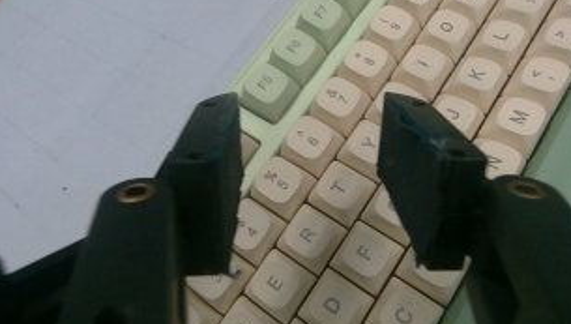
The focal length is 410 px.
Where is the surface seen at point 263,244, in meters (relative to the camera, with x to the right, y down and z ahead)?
(-0.007, 0.027, 0.136)

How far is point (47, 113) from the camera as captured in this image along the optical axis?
9.20 inches

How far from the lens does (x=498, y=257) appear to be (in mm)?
73

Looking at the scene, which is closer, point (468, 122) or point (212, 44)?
point (468, 122)

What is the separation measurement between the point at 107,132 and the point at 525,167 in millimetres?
194

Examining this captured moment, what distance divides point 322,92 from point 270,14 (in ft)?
0.308

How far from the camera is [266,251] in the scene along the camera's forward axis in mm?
137

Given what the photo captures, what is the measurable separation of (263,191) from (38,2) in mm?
248

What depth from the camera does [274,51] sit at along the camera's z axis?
0.158 meters

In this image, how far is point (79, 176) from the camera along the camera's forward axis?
0.209 m

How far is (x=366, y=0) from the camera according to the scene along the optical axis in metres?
0.168

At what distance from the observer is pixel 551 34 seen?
5.61 inches

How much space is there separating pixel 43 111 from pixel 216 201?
0.204 metres

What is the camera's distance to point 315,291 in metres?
0.128

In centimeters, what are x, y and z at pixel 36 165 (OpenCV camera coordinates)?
(-13.4, 0.2, 21.9)

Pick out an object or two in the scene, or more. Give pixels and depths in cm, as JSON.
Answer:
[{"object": "keyboard", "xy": [418, 70], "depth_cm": 14.8}]

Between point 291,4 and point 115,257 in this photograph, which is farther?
point 291,4

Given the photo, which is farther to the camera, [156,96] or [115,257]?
[156,96]
